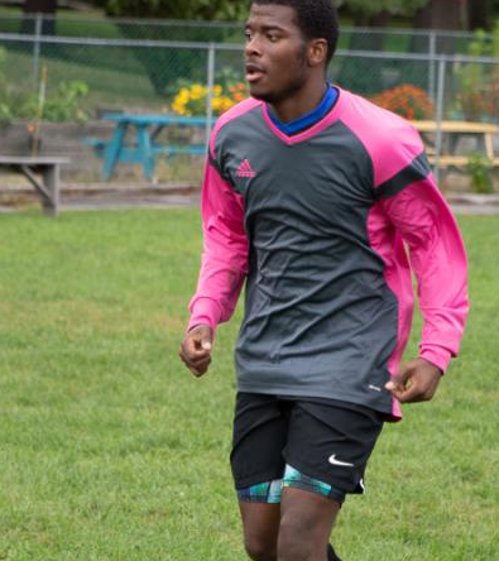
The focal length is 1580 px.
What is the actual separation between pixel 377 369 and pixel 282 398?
0.24 metres

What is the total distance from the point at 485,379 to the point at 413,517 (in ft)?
8.80

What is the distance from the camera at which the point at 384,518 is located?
595 cm

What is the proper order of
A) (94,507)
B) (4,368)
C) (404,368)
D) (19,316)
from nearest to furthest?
(404,368) → (94,507) → (4,368) → (19,316)

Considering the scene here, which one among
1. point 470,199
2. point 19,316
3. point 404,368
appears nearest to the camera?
point 404,368

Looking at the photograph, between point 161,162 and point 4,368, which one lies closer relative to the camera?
point 4,368

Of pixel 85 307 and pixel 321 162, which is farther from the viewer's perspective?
pixel 85 307

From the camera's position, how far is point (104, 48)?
814 inches

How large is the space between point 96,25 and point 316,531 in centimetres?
2867

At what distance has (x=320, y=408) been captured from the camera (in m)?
3.66

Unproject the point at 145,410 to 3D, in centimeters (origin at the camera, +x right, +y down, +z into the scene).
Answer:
(-50, 62, 760)

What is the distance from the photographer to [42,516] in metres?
5.80

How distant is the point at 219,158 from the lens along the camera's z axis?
3.87 m

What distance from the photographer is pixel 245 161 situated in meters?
3.78

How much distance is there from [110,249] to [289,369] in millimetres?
9608

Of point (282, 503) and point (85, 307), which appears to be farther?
point (85, 307)

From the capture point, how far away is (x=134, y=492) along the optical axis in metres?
6.17

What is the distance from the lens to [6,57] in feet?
62.7

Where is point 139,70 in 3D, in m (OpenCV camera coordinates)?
(-1.40, -2.68, 20.24)

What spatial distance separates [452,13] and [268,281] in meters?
30.7

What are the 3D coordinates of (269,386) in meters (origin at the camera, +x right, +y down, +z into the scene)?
(0.05, 0.25, 3.73)

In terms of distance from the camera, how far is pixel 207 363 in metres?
3.92

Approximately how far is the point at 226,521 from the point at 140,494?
0.46m
